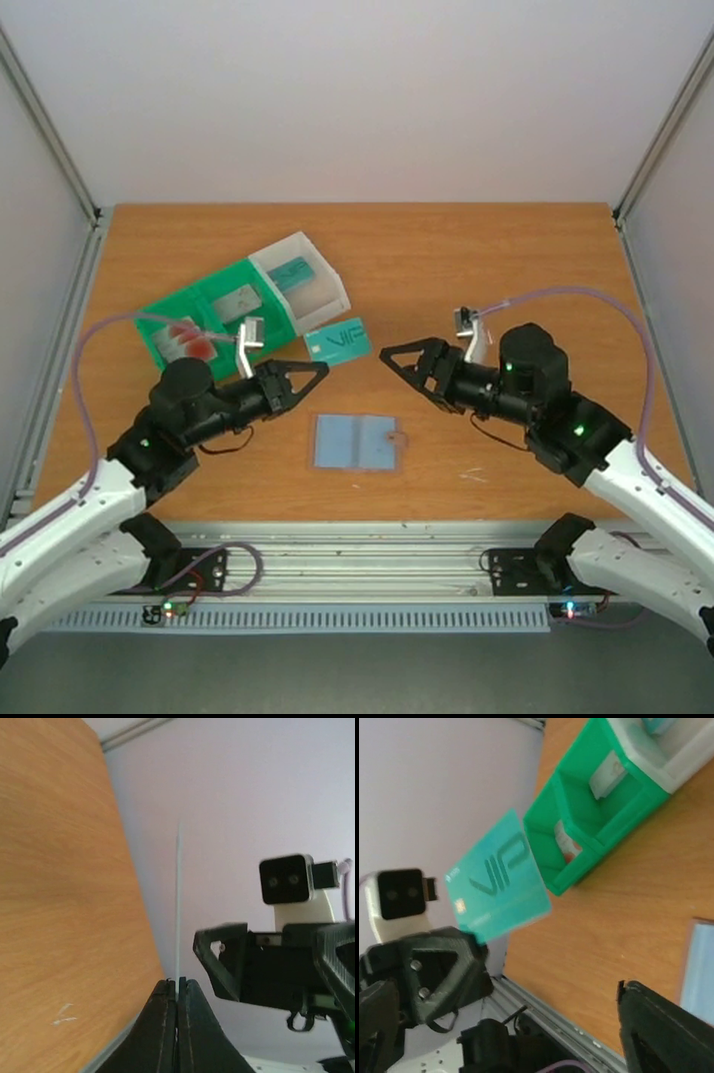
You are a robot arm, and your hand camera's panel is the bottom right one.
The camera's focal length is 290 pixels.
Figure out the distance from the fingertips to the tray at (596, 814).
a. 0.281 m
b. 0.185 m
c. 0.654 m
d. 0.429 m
d.
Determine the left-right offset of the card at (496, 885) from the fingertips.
Left by 0.006 m
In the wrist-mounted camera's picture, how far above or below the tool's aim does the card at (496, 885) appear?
Up by 0.006 m
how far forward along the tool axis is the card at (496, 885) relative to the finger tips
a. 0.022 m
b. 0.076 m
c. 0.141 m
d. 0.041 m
b.
